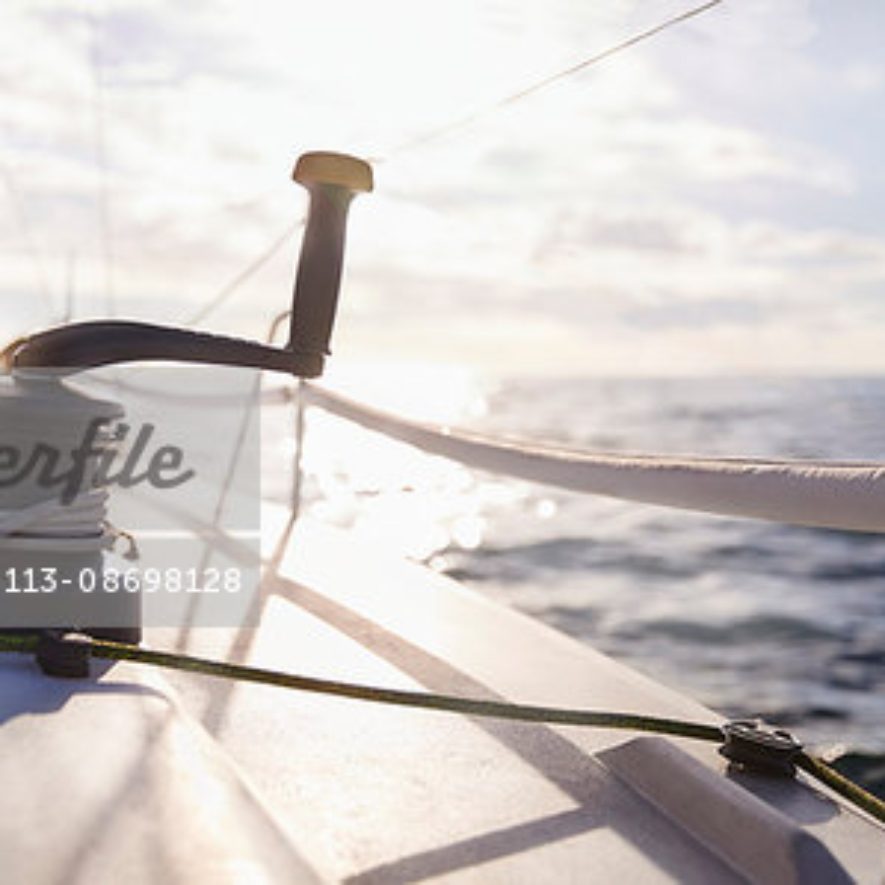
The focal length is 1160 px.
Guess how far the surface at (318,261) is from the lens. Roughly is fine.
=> Estimated at 89 cm.
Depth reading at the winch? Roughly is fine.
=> The camera is 83 cm from the winch.
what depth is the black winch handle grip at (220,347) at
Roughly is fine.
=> The depth is 81 cm.
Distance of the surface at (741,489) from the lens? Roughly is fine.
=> About 80 cm from the camera.
